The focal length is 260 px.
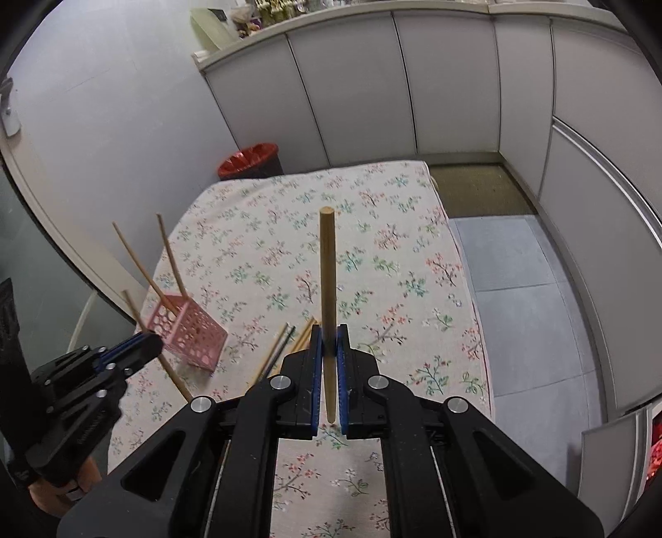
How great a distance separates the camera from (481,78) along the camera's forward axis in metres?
0.657

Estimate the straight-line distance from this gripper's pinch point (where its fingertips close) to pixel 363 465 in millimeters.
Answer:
187

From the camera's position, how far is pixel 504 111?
0.715m

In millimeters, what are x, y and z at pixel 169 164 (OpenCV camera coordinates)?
(-548, -362, 686)

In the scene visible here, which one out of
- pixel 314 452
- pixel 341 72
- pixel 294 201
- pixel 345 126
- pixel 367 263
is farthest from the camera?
pixel 345 126

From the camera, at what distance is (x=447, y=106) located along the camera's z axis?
0.798m

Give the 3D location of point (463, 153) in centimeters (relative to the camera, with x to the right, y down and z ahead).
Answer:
(59.8, -52.9, 95.7)

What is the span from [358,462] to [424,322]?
184 mm

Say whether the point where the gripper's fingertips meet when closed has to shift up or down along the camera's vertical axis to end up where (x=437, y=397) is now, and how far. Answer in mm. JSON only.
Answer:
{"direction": "down", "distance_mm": 101}

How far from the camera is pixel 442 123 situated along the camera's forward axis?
865 mm

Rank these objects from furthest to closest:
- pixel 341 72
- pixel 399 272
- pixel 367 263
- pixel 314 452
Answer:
pixel 341 72, pixel 367 263, pixel 399 272, pixel 314 452

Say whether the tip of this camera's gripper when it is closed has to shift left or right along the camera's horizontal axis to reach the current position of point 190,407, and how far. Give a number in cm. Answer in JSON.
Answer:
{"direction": "left", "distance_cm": 4.3}

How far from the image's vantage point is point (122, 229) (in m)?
0.525

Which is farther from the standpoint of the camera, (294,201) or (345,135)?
(345,135)

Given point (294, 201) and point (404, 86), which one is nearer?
point (294, 201)

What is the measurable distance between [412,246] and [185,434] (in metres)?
0.379

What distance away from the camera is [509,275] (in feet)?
2.067

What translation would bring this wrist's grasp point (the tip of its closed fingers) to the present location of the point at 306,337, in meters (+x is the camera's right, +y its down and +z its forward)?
(-0.034, 0.052, 0.199)

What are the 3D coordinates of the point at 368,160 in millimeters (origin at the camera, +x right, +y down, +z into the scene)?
(168, -495, 1071)

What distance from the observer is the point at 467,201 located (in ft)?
2.834

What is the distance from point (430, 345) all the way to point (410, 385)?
0.179ft

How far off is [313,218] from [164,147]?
63.4 centimetres

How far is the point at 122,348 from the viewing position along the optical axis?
0.429ft

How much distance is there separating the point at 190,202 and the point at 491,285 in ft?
3.356

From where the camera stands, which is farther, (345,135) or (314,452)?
(345,135)

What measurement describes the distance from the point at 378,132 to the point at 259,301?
90.1 cm

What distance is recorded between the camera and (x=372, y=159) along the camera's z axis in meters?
1.062
